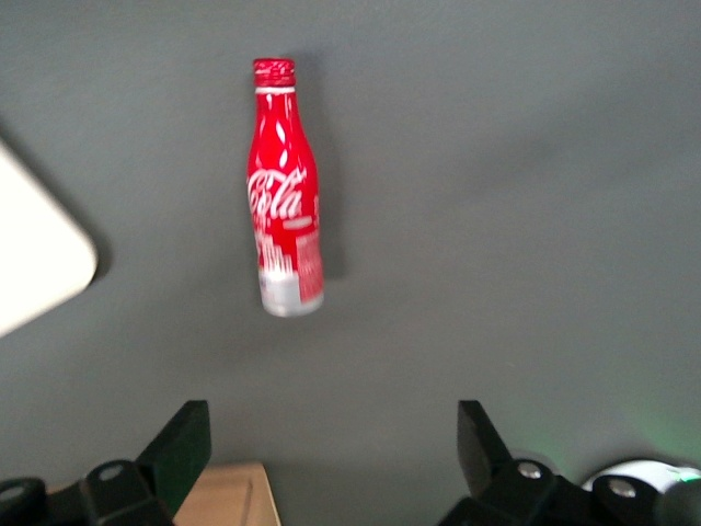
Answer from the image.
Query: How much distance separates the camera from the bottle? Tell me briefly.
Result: It's 29.0 cm away.
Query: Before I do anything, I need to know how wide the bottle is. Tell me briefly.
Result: Best guess: 5.1 cm.
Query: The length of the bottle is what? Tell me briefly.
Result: 18.4 cm or so.
